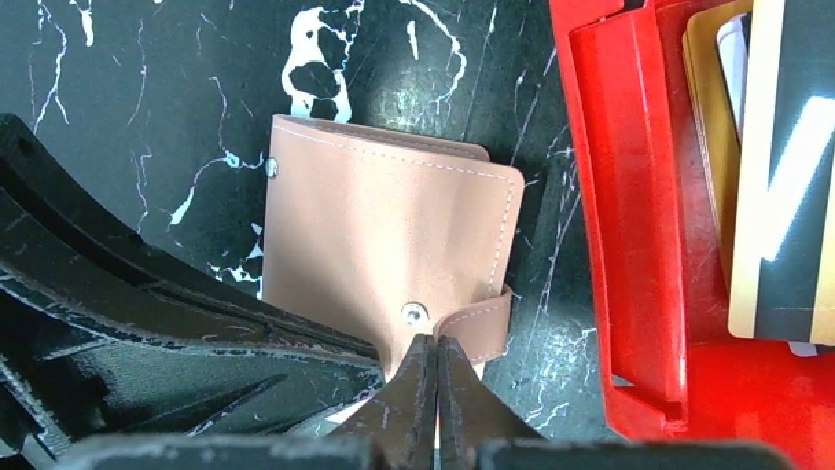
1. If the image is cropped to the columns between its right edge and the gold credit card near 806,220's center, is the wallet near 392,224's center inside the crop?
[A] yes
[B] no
[B]
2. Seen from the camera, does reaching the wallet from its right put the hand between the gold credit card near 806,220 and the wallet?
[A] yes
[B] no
[A]
